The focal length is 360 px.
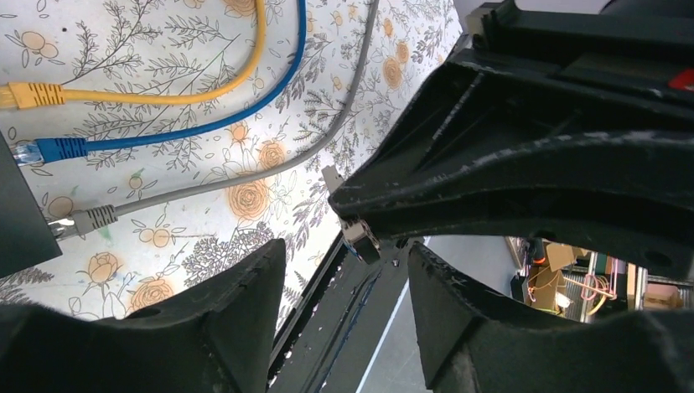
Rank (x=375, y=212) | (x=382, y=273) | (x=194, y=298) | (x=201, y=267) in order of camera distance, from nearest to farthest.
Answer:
(x=194, y=298) < (x=375, y=212) < (x=201, y=267) < (x=382, y=273)

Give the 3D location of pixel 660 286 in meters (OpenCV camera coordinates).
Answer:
(2.860, 0.820, 3.222)

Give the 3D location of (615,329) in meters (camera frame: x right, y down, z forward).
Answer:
(0.029, 0.014, 0.038)

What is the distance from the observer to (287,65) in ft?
1.105

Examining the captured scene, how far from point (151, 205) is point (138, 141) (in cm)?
4.3

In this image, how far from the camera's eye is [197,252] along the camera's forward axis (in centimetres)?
27.4

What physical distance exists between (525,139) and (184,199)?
234mm

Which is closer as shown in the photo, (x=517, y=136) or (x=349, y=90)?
(x=517, y=136)

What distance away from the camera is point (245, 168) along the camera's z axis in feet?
1.000

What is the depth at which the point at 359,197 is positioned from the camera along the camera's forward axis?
0.146 meters

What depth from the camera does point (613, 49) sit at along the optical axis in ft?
0.345

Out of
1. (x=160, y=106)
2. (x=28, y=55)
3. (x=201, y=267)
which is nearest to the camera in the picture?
(x=28, y=55)

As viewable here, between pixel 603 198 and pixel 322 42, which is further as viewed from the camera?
pixel 322 42

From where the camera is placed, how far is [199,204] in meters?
0.276

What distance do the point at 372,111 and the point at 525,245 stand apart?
1.991ft

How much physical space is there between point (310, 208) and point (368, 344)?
0.608 ft

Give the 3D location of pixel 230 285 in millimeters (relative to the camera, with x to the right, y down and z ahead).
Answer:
(-30, 23, 93)

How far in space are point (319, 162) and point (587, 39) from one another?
0.910 feet

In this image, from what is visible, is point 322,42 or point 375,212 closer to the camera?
point 375,212

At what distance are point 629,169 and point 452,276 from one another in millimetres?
54

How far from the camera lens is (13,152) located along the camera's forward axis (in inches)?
7.22

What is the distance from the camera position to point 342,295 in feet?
1.287

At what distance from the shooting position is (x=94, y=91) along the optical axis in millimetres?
212
